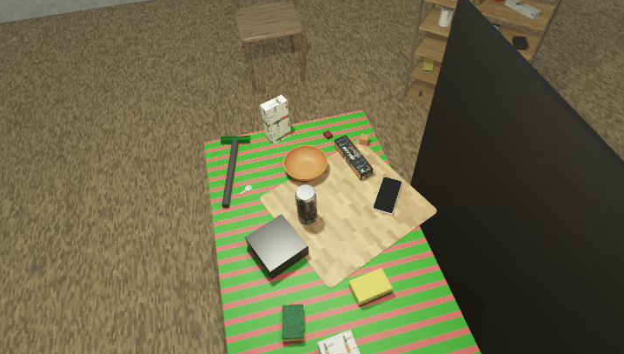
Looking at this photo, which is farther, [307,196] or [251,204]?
[251,204]

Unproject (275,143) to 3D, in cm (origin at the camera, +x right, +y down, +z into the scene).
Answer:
(-14.0, -12.4, 149.1)

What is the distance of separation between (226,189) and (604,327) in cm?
113.7

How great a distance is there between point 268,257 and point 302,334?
23.2cm

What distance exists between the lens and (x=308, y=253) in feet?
3.93

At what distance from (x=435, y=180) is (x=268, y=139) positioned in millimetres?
805

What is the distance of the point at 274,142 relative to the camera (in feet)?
4.86

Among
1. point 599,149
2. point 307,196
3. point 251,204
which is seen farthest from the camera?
point 251,204

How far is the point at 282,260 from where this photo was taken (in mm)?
1141

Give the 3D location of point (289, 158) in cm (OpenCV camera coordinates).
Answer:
(-8.0, -6.5, 141.2)

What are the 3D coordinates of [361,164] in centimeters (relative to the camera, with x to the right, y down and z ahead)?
(16.8, -4.2, 136.0)

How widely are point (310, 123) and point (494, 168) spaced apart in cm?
68.1

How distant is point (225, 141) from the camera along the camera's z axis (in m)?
1.49

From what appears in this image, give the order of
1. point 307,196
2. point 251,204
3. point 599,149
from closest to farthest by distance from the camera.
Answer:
point 599,149 → point 307,196 → point 251,204

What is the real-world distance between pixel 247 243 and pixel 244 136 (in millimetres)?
448

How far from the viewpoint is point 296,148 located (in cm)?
141.8

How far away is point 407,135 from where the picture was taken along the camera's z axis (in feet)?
8.94

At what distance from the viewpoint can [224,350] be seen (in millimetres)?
1916

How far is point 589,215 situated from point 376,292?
0.56 meters

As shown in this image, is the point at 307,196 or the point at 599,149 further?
the point at 307,196

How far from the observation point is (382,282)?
3.647 feet

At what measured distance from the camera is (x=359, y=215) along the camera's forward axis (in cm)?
128.2
